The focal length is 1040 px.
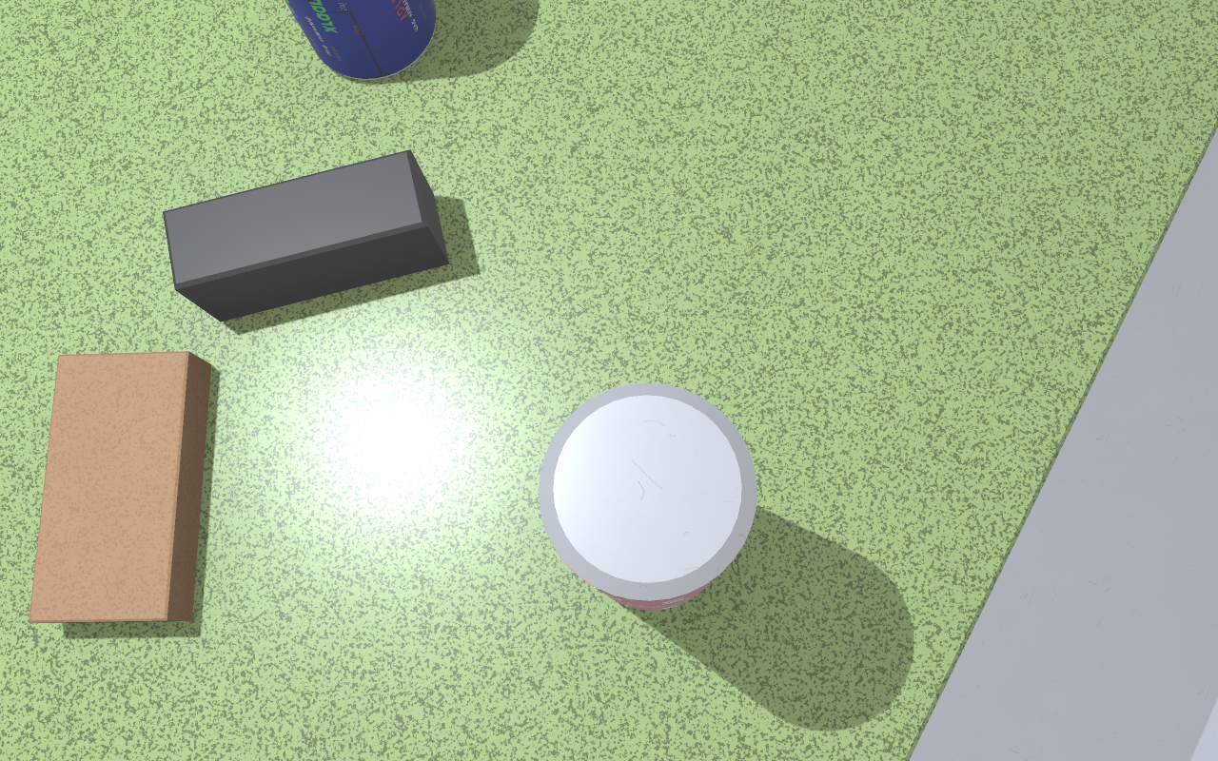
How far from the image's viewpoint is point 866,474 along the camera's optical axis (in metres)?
0.380

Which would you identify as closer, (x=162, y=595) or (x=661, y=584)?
(x=661, y=584)

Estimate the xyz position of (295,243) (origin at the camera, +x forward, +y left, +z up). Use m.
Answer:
(0.367, 0.110, 0.048)

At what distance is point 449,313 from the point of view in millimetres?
402

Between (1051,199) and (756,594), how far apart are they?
190 mm

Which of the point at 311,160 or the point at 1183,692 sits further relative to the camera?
the point at 1183,692

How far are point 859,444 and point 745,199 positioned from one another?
105 millimetres

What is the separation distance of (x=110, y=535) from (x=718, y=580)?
0.707ft

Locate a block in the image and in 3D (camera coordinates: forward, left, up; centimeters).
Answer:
(305, 237), at (36.7, 10.7, 5.0)

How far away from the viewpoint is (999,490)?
0.377 meters

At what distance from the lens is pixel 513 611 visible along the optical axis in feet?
1.230

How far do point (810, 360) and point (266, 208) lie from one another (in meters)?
0.205

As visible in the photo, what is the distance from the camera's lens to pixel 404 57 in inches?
16.39

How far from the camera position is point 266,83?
42.9 centimetres

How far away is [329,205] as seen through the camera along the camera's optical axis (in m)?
0.369

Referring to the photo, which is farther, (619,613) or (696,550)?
(619,613)

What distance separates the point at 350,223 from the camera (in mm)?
367

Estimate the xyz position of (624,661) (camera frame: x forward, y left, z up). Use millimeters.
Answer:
(369, -6, -100)
